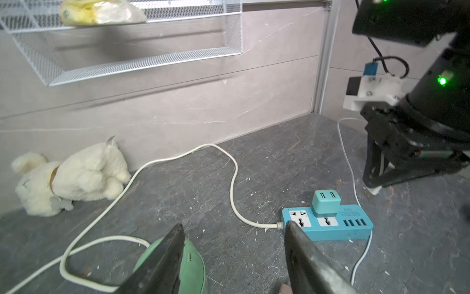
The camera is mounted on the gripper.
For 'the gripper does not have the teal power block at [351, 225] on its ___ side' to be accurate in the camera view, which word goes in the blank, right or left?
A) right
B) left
B
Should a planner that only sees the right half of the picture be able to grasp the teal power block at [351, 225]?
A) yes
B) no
A
